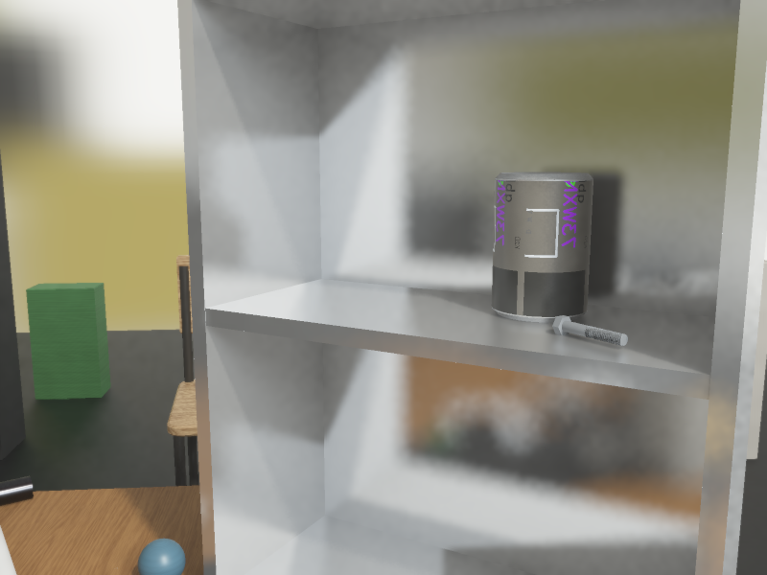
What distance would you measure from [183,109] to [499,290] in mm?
286

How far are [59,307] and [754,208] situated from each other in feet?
11.57

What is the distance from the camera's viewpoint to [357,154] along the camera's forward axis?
2.343 feet

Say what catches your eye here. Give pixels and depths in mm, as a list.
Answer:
- can (542,245): 546 mm

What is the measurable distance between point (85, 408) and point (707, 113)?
3361mm

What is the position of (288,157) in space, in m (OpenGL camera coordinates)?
(-0.088, 0.120, -0.691)

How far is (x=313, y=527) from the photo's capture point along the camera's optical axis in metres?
0.78

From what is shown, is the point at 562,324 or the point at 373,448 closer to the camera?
the point at 562,324

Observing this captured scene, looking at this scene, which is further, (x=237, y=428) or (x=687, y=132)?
(x=237, y=428)

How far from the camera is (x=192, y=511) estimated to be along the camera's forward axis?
84.4 cm

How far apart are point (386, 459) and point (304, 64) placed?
393 mm

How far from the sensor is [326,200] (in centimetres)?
73.9

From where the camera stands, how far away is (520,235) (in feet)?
1.81

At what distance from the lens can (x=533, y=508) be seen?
2.228 feet

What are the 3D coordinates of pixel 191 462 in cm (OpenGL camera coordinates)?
(-60.2, -54.8, -233.7)

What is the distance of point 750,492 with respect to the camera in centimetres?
257.8

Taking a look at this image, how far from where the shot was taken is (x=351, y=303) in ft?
2.08

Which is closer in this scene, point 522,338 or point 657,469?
point 522,338
